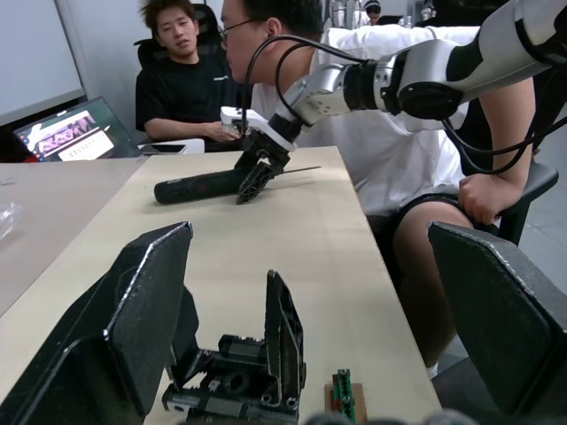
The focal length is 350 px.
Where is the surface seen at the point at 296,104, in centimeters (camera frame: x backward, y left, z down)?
(-49.7, -2.2, -15.1)

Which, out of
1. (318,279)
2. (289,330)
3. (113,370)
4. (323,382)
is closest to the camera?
(113,370)

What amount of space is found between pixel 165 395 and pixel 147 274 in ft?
0.533

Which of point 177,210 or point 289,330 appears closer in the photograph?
point 289,330

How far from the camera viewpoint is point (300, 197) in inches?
20.64

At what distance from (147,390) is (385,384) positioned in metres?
0.231

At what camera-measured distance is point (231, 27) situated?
76.5cm

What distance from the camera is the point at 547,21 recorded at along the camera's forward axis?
27.1 cm

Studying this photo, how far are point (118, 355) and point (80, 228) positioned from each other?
19.62 inches

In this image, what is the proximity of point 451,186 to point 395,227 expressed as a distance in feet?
0.544

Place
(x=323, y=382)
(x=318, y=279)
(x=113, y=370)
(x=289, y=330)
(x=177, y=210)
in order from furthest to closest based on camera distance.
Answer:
(x=177, y=210)
(x=318, y=279)
(x=323, y=382)
(x=289, y=330)
(x=113, y=370)

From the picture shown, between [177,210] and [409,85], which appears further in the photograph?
[177,210]

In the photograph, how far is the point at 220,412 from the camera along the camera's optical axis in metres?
0.186

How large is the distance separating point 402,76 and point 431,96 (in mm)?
43

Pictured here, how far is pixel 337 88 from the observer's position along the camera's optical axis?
1.473ft

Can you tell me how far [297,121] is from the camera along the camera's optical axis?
51.7 centimetres

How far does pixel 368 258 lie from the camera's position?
1.284 ft

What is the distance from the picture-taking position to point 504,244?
2.99 inches

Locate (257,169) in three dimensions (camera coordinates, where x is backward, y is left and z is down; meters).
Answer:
(-0.508, 0.034, -0.058)

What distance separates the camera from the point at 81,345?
57 millimetres

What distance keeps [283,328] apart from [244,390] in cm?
6.2

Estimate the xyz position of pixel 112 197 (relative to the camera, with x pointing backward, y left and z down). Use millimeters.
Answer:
(-576, 279, -21)
